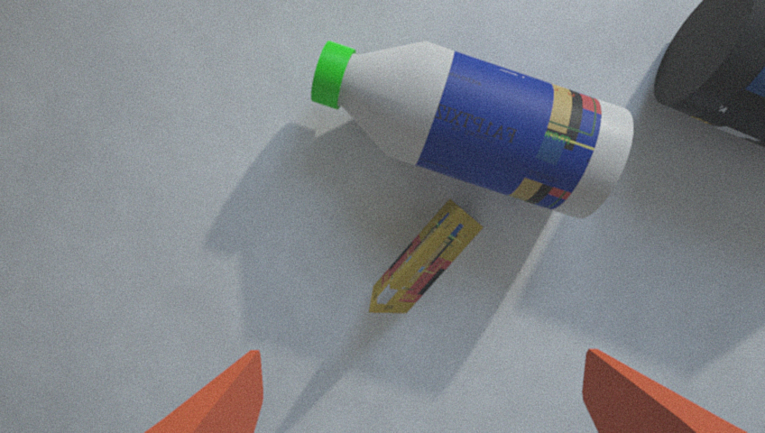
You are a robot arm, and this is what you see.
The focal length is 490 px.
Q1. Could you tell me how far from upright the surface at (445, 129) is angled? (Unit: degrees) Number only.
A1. 71

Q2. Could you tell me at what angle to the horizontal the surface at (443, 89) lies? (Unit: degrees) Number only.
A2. 14

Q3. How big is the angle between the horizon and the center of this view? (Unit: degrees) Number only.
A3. 82

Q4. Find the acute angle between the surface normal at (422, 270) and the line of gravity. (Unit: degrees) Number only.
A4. 61

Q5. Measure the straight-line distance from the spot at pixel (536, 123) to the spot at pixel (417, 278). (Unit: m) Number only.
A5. 0.097

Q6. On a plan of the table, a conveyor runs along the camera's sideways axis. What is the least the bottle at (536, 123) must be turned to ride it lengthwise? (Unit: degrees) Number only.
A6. 18

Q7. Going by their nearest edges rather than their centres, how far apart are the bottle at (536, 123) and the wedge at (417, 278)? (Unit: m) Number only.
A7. 0.012

